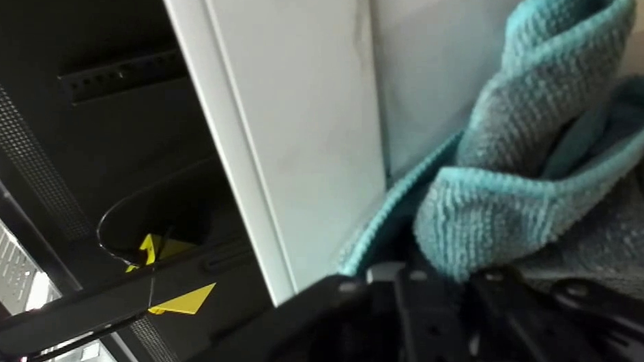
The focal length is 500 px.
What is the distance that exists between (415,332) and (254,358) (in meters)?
0.031

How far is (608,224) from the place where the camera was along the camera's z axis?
5.41 inches

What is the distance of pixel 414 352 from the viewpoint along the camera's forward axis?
0.291 ft

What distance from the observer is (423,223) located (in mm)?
132

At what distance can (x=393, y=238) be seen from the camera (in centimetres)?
14.4

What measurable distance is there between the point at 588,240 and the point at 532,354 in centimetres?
6.2

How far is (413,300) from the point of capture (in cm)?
11.2

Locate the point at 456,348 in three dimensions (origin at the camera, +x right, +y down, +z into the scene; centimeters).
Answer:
(2.5, 3.1, 9.0)

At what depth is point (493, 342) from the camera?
4.44 inches

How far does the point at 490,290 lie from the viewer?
0.400 ft

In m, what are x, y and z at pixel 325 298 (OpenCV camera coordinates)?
(0.001, 0.027, 0.114)

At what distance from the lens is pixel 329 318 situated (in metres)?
0.107

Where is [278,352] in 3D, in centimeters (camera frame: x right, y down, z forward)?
(-0.8, 3.3, 9.4)

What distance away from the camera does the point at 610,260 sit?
0.139 meters

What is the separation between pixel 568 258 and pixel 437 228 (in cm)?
4.6
